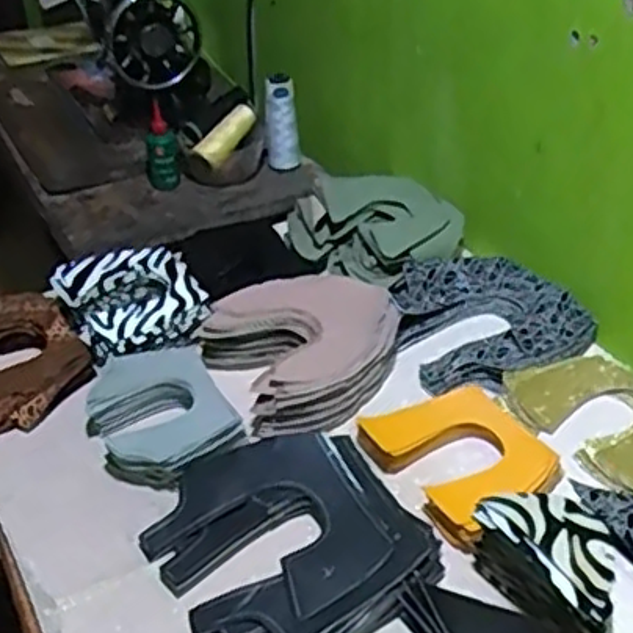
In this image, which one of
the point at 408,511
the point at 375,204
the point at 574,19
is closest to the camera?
the point at 408,511

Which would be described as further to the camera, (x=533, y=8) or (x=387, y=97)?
(x=387, y=97)

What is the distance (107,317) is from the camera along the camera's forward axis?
901 mm

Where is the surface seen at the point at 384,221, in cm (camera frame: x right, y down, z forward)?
(7.6, -10.5, 98.9)

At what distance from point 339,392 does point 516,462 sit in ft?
0.561

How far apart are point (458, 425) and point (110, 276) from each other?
411mm

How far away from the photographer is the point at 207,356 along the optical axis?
0.880 m

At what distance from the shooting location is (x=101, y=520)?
2.404 feet

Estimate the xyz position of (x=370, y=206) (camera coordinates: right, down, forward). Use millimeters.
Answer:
(62, -127, 1020)

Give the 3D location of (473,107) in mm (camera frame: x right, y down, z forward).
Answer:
(176, -234, 998)

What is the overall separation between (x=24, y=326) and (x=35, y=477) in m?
0.201

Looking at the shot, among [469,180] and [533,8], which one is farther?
[469,180]

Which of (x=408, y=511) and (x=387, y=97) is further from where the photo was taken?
(x=387, y=97)

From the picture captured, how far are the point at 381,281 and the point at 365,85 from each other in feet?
1.238

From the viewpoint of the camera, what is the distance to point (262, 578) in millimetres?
662

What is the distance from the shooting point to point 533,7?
0.857 m

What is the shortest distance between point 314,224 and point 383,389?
0.227 meters

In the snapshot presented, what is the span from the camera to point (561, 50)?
2.740 ft

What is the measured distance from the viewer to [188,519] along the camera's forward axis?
0.722 m

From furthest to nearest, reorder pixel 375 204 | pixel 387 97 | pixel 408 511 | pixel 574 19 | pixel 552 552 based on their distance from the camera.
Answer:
pixel 387 97
pixel 375 204
pixel 574 19
pixel 408 511
pixel 552 552

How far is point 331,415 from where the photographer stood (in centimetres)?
80.7

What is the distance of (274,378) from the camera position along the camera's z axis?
0.802 meters

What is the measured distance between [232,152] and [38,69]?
48.2 cm
